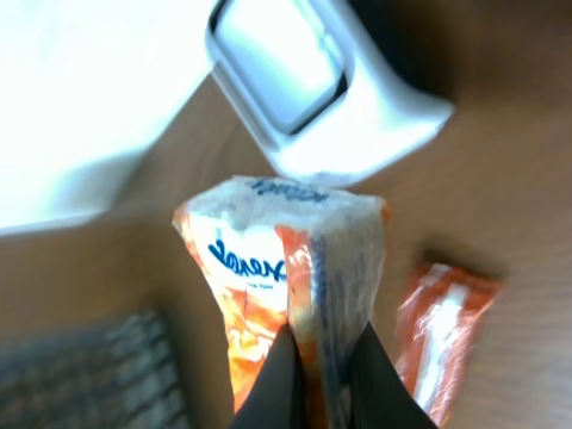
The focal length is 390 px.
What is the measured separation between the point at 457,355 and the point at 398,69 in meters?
0.177

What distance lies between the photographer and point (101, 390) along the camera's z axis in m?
0.482

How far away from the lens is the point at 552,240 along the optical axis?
0.581 feet

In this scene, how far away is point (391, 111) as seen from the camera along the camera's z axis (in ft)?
0.588

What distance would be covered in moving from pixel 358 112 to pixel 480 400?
17.9cm

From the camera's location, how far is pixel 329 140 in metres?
0.196

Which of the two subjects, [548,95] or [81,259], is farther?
[81,259]

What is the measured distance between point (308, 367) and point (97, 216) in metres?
0.803

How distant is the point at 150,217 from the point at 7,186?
192 millimetres

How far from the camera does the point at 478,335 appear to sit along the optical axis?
0.696 ft

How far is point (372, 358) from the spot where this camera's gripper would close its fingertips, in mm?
26

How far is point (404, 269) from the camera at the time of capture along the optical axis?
246 millimetres

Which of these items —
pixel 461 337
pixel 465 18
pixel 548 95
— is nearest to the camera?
pixel 548 95

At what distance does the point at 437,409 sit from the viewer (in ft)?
0.776

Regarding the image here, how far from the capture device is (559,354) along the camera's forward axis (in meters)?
0.180

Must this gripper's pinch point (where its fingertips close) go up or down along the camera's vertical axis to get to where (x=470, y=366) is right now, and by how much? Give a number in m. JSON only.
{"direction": "down", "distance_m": 0.055}

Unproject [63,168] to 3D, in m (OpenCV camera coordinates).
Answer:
(-0.297, -0.062, 0.541)

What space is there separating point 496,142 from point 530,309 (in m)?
0.088

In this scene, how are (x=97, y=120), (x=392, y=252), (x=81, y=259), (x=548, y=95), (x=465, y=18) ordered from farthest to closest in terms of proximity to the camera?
(x=81, y=259), (x=97, y=120), (x=392, y=252), (x=465, y=18), (x=548, y=95)

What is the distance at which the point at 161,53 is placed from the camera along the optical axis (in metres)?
0.338

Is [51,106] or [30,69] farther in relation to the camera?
[51,106]

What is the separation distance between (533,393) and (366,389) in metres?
0.187

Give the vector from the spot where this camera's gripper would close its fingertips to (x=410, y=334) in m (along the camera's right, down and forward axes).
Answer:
(0.074, 0.044, 0.153)

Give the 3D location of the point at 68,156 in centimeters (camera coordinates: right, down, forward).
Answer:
(-27.3, -7.3, 50.8)

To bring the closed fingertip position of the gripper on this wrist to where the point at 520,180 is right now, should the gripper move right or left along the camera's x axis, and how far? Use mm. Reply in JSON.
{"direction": "right", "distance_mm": 111}

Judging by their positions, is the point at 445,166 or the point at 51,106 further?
the point at 51,106

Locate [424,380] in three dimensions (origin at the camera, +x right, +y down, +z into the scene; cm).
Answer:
(8.9, 10.7, 24.1)
